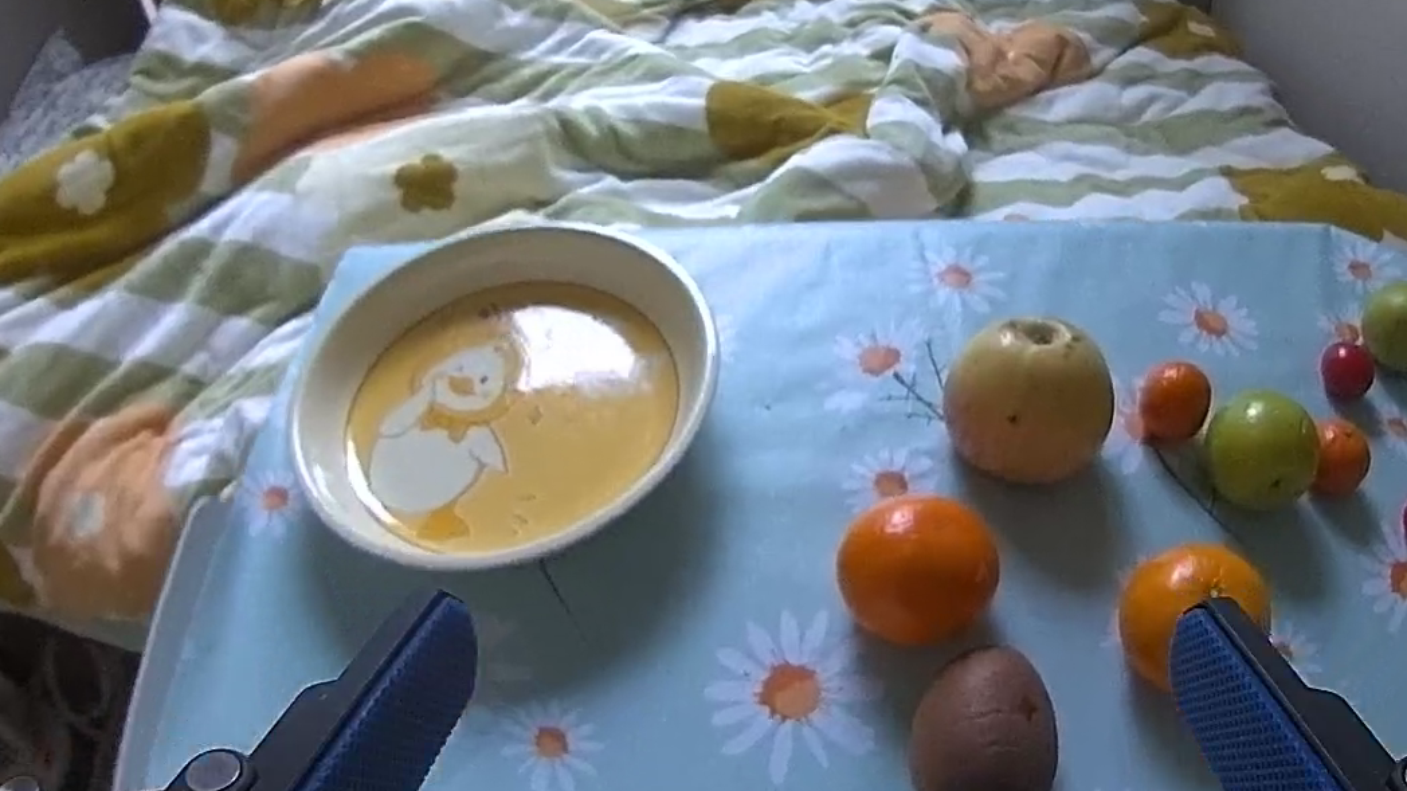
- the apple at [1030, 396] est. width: 7.1 cm
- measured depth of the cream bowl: 40.5 cm
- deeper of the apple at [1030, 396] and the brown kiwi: the apple
